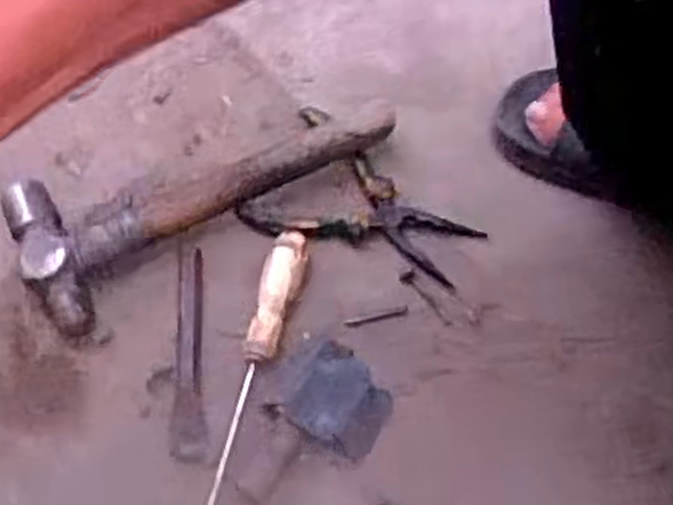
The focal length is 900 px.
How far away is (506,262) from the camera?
70.9 cm

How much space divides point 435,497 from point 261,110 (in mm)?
349

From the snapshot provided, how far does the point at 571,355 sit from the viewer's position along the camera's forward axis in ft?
2.213

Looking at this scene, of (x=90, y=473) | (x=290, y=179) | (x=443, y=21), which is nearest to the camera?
(x=90, y=473)

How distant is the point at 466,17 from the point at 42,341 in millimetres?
466

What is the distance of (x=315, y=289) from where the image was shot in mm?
688

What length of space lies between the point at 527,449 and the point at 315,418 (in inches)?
5.96

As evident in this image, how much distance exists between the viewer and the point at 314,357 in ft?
2.184

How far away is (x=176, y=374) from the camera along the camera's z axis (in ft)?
2.159

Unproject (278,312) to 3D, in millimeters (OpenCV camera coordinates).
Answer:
(-43, 45, 671)

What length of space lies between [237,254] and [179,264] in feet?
0.148

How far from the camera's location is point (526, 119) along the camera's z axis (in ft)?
2.448

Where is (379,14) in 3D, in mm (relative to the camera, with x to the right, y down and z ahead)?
(39, -216, 823)

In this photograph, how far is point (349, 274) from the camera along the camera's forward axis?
27.48 inches

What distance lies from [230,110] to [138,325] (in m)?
0.203

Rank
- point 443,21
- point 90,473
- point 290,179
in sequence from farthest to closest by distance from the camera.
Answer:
point 443,21 → point 290,179 → point 90,473

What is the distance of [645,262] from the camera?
2.281 ft

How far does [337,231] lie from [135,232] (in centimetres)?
15.7

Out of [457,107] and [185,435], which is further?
[457,107]

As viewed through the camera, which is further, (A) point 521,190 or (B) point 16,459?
(A) point 521,190

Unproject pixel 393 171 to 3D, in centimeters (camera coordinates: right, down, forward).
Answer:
(4.6, -6.5, 73.6)

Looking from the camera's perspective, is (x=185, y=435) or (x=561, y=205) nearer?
(x=185, y=435)

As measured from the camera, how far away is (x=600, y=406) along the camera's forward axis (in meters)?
0.658
